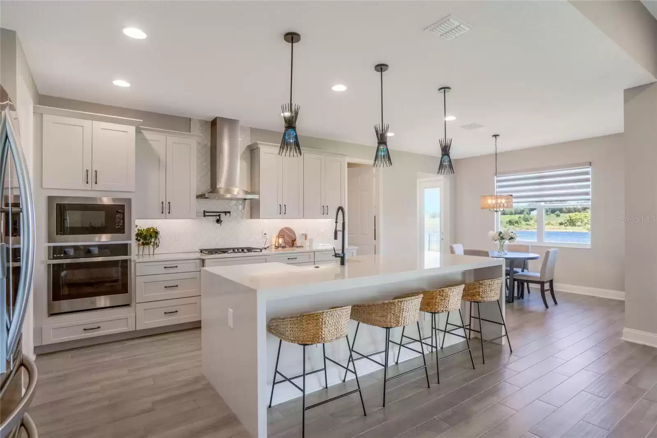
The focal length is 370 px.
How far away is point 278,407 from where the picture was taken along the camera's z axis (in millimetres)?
2625

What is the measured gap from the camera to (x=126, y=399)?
2.71m

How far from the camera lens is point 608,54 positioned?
3.04 m

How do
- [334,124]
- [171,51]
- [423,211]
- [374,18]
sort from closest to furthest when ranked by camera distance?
[374,18] → [171,51] → [334,124] → [423,211]

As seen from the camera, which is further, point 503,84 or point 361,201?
point 361,201

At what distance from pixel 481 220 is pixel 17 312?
25.7 feet

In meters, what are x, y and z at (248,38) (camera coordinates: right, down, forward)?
(-0.60, -1.35, 2.77)

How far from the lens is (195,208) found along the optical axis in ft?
15.6

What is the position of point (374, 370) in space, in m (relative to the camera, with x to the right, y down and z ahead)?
(0.40, 1.31, 3.20)

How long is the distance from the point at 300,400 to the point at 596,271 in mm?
5813

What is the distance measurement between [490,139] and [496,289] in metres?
3.56

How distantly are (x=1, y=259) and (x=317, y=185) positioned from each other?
4.83 meters

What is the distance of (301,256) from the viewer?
5.27 metres

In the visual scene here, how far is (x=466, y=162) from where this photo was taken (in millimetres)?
8031

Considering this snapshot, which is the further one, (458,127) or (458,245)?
(458,245)

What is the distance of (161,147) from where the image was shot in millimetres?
4473

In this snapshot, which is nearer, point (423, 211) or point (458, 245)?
point (458, 245)

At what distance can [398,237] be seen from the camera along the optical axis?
722 cm

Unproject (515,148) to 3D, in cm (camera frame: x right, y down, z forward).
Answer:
(361, -135, 712)

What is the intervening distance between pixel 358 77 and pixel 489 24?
4.12 feet

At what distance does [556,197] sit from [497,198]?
4.78 ft

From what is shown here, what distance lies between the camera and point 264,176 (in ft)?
17.1

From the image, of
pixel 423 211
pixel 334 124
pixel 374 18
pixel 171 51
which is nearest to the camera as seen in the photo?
pixel 374 18
